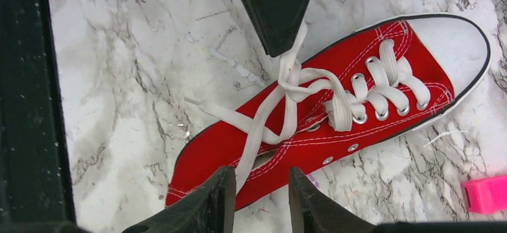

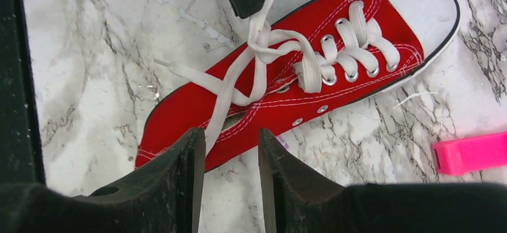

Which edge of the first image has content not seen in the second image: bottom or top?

top

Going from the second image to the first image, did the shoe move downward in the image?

yes

